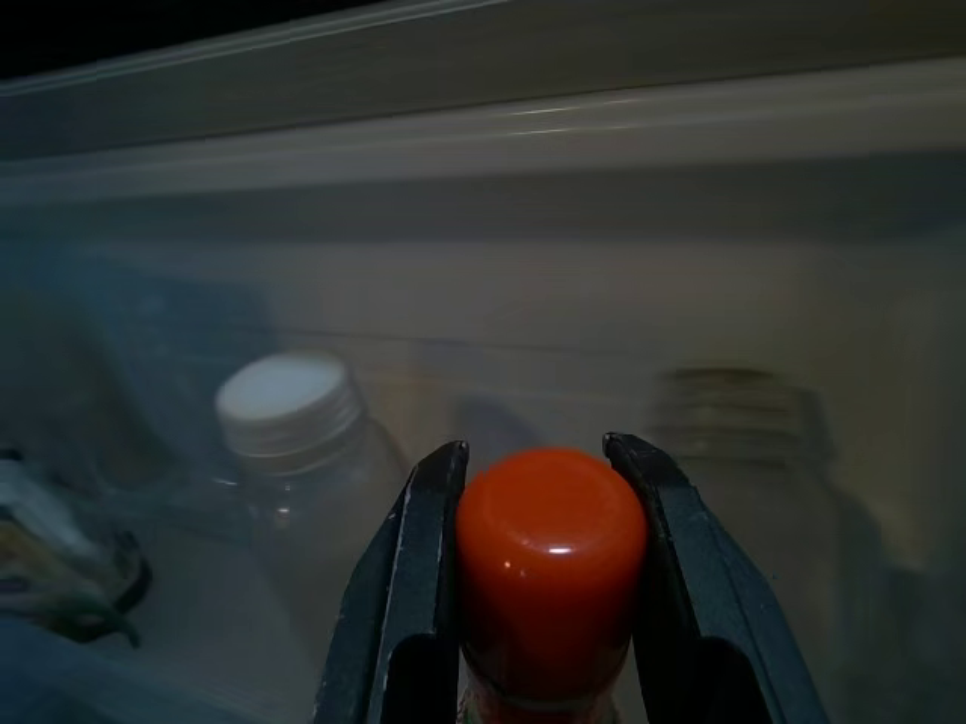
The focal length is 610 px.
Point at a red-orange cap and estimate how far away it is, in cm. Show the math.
Position in the image: (551, 528)
Opposite edges: (461, 574), (637, 574)
Apparent size = 637 − 461 = 176 px
Physical size ≈ 2.2 cm
Depth = focal length × physical size / apparent size = 610 × 2.2 / 176 = 7.6 cm
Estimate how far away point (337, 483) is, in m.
0.16
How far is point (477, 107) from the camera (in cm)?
15.3
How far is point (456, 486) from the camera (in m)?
0.09
